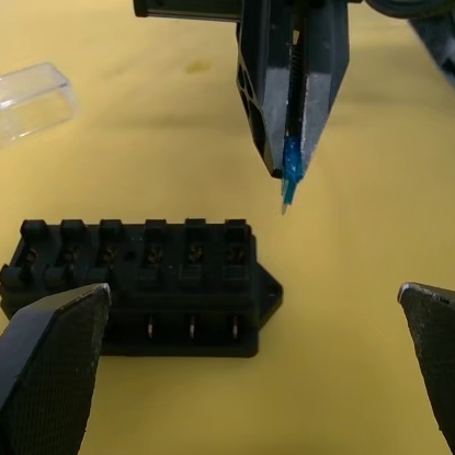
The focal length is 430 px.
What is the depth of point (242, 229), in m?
0.149
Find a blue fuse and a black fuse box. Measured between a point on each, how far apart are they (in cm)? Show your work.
Blue fuse: at (293, 167), depth ≈ 12.3 cm
Black fuse box: at (193, 293), depth ≈ 14.1 cm
Difference across the image ≈ 4.8 cm
Depth difference = 14.1 − 12.3 = 1.8 cm
Distance = √(difference across the image² + depth difference²) = √(4.8² + 1.8²) = 5.1 cm
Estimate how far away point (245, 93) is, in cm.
13.8
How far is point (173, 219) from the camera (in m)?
0.193
